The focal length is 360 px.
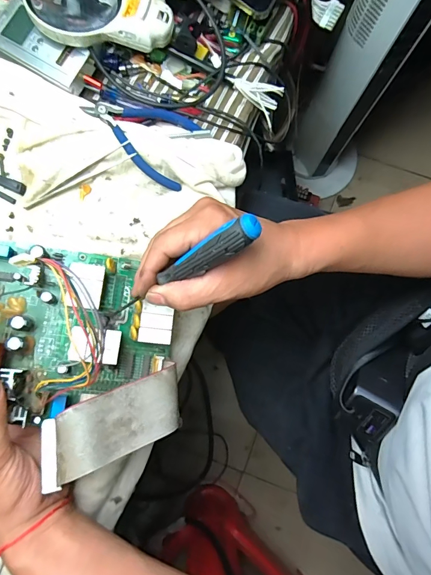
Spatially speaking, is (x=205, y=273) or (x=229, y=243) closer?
(x=229, y=243)

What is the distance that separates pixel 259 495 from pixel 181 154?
902mm

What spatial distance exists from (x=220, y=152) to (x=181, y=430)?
0.768 m

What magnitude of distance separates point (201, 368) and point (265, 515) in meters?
0.404

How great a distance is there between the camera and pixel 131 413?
0.291 meters

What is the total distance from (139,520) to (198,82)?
99.1 cm

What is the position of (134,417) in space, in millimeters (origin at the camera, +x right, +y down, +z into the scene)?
(-66, 106, 291)

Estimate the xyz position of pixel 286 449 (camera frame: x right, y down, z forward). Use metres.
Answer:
(0.086, 0.196, 0.441)

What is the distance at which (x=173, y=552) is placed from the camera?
30.08 inches

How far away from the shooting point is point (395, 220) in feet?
1.012

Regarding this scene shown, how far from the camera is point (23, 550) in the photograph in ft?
0.857

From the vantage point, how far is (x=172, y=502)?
3.059ft

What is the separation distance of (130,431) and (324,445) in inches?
8.92

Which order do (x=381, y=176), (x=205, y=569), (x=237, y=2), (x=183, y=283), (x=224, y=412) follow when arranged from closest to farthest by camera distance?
(x=183, y=283) < (x=237, y=2) < (x=205, y=569) < (x=224, y=412) < (x=381, y=176)

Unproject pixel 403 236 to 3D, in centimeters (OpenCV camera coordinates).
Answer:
(15.9, -4.4, 31.1)

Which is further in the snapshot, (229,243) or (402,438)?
(402,438)

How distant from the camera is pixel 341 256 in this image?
0.997ft

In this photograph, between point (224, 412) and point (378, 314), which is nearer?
point (378, 314)

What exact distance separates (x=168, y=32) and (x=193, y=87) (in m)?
0.058

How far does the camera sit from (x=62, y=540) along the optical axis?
0.269m

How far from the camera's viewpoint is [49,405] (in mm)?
300

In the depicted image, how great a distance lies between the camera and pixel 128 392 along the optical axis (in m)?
0.295

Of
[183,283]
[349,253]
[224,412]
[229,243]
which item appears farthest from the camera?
[224,412]
